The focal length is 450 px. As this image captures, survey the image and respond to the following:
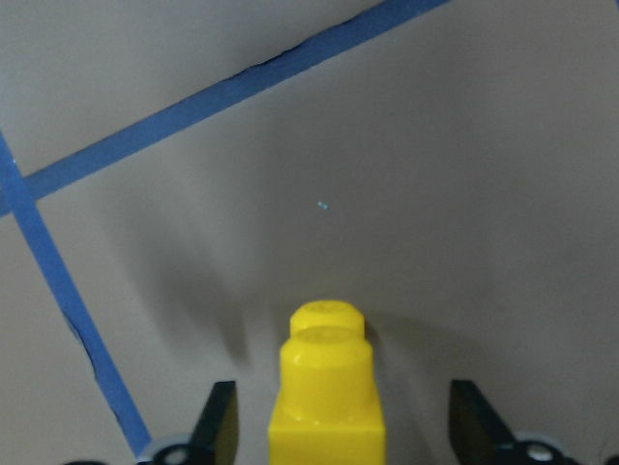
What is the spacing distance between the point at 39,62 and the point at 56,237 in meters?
0.067

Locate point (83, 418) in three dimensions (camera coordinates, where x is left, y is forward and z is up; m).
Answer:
(0.094, 0.184, -0.076)

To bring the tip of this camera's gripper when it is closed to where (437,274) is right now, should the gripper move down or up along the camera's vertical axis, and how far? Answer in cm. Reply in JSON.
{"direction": "up", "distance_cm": 4.2}

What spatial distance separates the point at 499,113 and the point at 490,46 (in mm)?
25

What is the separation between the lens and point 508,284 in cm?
17.2

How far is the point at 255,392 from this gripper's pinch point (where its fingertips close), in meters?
0.040

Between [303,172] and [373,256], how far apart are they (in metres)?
0.042

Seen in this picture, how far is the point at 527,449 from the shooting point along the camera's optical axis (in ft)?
0.347

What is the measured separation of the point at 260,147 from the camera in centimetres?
17.0

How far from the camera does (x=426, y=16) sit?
0.164 m

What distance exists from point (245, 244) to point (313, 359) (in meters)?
0.061

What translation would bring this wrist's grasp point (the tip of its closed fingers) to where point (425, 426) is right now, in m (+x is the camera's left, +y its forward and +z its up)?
(-0.033, 0.019, -0.019)

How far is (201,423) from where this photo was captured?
0.402 ft

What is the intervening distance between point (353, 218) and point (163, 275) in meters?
0.078

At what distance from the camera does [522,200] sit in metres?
0.169

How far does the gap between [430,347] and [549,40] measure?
4.82 inches

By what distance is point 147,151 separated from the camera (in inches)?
6.76

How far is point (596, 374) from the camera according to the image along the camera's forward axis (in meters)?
0.175

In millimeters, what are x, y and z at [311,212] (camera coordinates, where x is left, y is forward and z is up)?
(0, 172, 8)

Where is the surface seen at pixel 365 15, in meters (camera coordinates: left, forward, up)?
(-0.019, 0.164, 0.080)

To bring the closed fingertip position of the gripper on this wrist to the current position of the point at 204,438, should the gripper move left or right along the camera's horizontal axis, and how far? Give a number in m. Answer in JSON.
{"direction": "left", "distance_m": 0.040}

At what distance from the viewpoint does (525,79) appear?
165 mm
